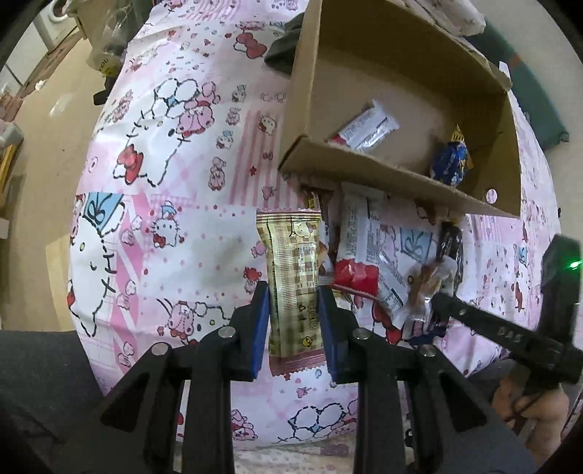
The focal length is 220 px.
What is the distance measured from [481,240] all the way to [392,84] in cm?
25.3

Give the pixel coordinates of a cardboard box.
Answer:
[386,171]

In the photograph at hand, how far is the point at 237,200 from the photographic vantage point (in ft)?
0.606

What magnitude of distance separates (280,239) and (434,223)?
0.709 feet

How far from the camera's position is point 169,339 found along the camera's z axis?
147 mm

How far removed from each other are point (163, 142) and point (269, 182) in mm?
111

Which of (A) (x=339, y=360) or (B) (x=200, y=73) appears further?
(B) (x=200, y=73)

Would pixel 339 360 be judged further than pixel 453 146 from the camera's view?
No

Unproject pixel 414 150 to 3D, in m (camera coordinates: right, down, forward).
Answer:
(0.145, -0.100, 0.228)

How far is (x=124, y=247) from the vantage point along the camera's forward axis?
153 mm

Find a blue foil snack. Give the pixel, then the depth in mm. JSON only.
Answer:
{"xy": [449, 163], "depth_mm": 201}

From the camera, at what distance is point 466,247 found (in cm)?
24.1

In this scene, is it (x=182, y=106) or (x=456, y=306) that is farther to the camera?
(x=182, y=106)

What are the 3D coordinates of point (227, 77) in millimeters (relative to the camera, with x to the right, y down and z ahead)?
(-75, -178, 204)

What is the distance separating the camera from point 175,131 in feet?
0.589

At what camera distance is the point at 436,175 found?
0.698 ft

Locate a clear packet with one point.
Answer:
(425, 288)

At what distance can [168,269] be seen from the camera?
16.2 cm

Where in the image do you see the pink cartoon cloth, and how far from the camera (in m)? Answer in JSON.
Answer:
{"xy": [175, 182], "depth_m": 0.172}

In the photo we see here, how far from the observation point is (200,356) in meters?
0.063

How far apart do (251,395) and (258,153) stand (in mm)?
216

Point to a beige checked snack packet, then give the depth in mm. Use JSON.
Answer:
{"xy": [292, 270], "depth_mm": 115}
